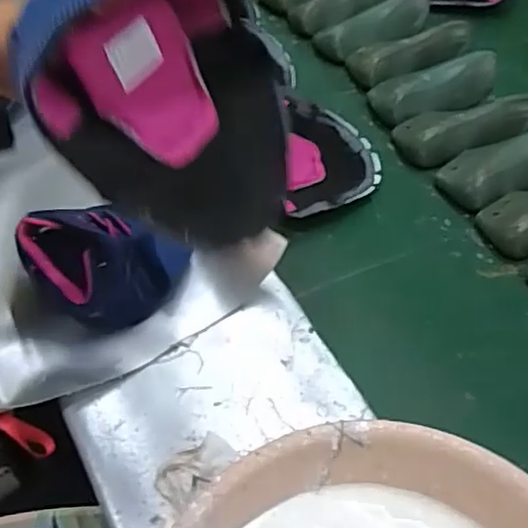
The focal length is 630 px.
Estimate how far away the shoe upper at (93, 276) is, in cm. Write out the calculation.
Endpoints: (18, 255), (191, 255)
Real span ≈ 17.5 cm
Span in the image = 191 - 18 = 173 px
Depth = focal length · real span / span in the image = 630 · 17.5 / 173 = 63.7 cm
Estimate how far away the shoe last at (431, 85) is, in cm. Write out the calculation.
Endpoints: (371, 109), (496, 67)
Real span ≈ 19.1 cm
Span in the image = √((496 - 371)² + (109 - 67)²) = 132 px
Depth = focal length · real span / span in the image = 630 · 19.1 / 132 = 91.2 cm
